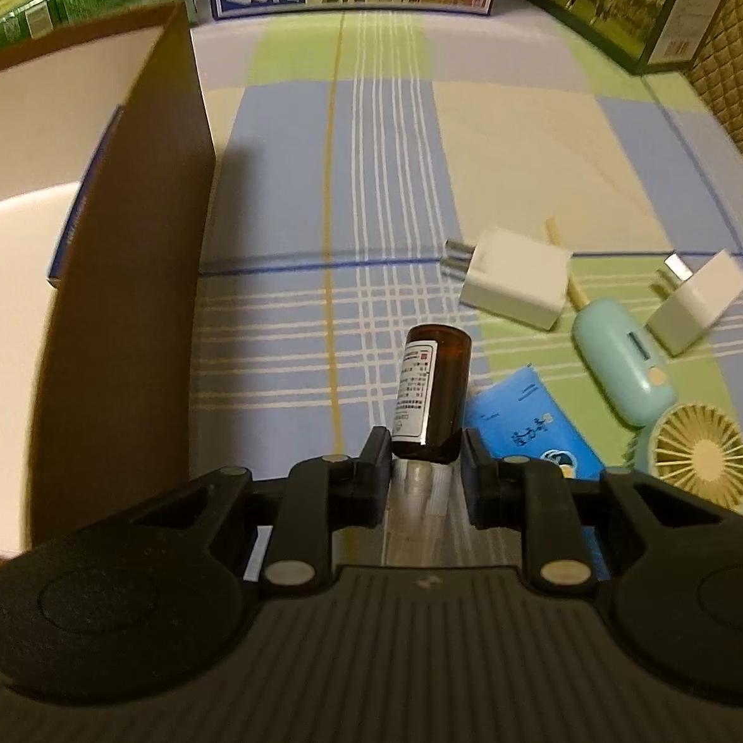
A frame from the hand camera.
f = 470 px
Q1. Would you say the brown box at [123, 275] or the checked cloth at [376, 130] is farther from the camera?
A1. The checked cloth.

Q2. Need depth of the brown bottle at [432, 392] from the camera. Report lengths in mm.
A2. 149 millimeters.

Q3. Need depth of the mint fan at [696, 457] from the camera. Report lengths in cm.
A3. 18.2 centimeters.

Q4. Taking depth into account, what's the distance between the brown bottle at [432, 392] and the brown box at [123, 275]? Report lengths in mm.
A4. 111 millimeters.

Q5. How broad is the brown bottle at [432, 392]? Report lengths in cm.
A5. 2.2 centimeters.

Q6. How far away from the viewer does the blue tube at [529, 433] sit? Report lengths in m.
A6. 0.212 meters.

